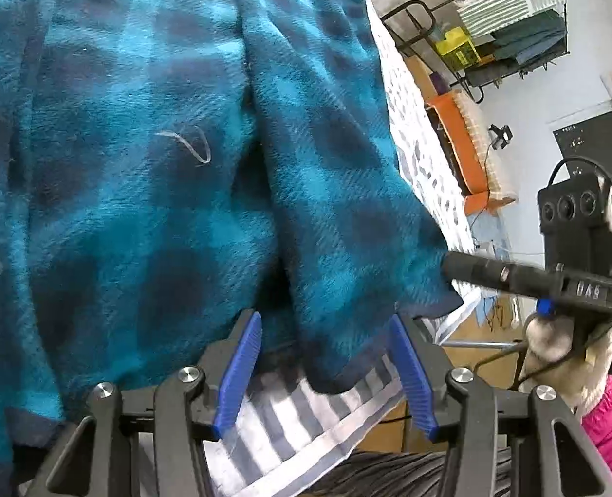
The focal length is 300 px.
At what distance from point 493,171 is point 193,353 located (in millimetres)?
1968

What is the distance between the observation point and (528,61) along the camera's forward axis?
178.0 cm

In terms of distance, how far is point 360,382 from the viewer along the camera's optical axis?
17.1 cm

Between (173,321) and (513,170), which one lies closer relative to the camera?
(173,321)

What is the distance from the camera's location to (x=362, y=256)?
0.490ft

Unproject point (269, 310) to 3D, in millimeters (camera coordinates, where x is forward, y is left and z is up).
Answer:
(129, 16, -27)

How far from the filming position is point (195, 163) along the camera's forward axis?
0.348ft

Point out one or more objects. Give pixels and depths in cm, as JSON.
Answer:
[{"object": "blue-and-white striped bed cover", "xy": [284, 425], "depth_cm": 12.4}, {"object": "orange seat", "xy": [459, 148], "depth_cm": 165.5}]

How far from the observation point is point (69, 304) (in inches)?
2.80

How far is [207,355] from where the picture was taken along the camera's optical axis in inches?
3.45

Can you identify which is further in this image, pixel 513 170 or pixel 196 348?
pixel 513 170

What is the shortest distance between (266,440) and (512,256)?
3622 millimetres

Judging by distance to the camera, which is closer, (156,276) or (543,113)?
(156,276)

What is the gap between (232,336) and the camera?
98mm

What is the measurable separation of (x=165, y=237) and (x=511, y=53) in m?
2.992

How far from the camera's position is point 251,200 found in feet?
0.419

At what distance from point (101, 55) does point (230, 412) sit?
5.49 inches

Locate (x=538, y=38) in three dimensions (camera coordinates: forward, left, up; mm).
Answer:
(1466, -1940, 1794)
